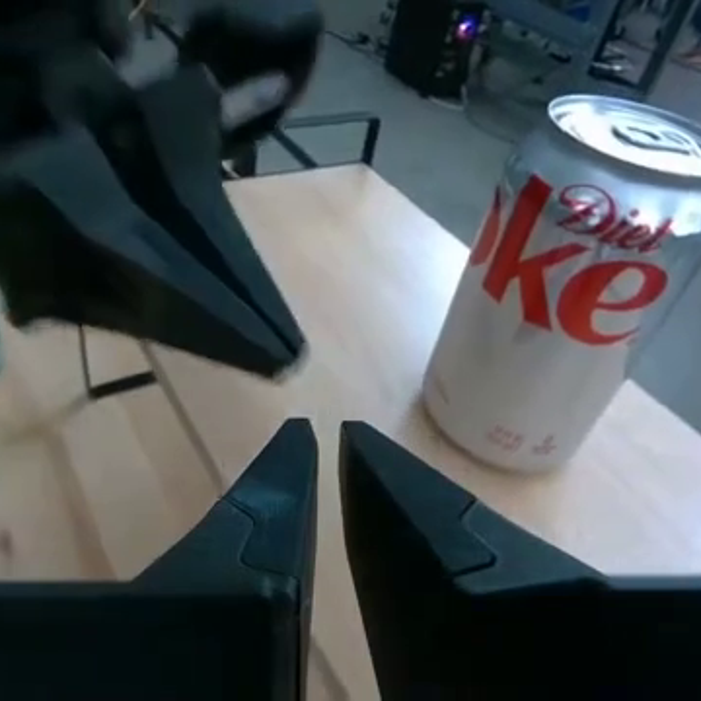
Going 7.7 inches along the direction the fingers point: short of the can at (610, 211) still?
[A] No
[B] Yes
[A]
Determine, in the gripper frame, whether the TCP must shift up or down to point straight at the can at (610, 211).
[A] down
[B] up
[B]
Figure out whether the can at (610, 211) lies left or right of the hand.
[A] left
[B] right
[B]
